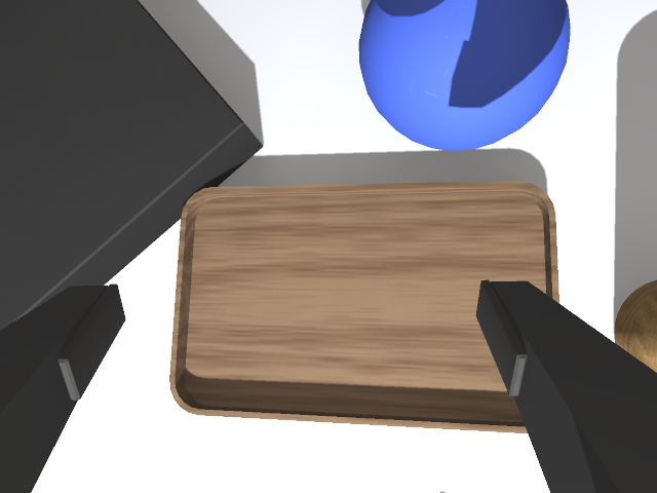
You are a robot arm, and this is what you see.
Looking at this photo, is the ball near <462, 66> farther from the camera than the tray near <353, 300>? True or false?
False.
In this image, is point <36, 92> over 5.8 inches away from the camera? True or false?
True.
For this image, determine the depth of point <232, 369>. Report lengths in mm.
200 millimetres.
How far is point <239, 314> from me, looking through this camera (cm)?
20.3 centimetres.
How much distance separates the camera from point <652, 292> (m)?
0.164 metres.
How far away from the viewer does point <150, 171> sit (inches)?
7.6 inches.
